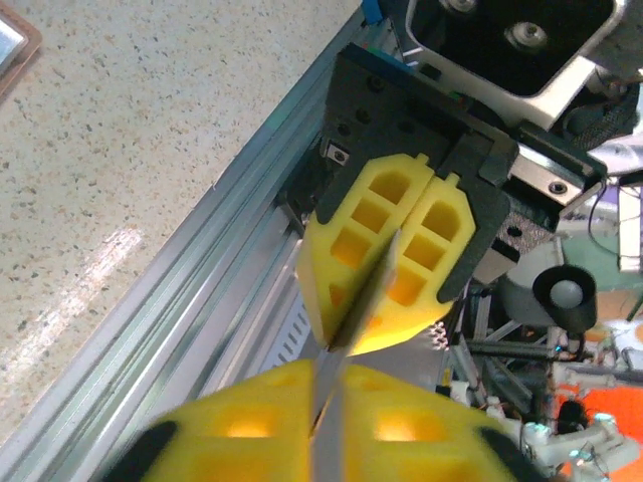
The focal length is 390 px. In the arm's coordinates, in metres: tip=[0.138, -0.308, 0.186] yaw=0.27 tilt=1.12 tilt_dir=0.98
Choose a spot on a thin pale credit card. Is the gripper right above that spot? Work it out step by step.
Thin pale credit card: at (359, 302)
Going straight down, the gripper lands at: (23, 339)
Gap right in the image ~ 0.021 m
Gap up in the image ~ 0.019 m
Image right, in the arm's axes = (cos(yaw), sin(yaw)) = (cos(0.27), sin(0.27)) = (0.964, 0.267)
Image up, in the arm's axes = (-sin(yaw), cos(yaw)) = (-0.267, 0.964)
Move = gap right * image right + gap up * image up = 0.021 * (0.964, 0.267) + 0.019 * (-0.267, 0.964) = (0.015, 0.024) m
Target = tip + move = (0.138, -0.308) + (0.015, 0.024) = (0.153, -0.284) m
Length of the move = sqrt(0.015**2 + 0.024**2) = 0.028 m
Lined up (within 0.02 m)? 0.028 >= 0.02, so no
